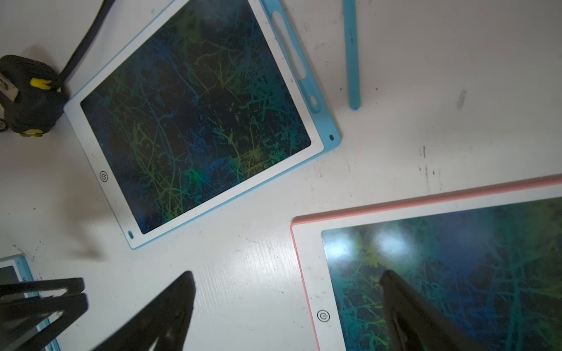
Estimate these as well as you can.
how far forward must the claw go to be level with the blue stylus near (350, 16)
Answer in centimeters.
13.2
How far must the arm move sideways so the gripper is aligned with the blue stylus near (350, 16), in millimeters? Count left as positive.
-53
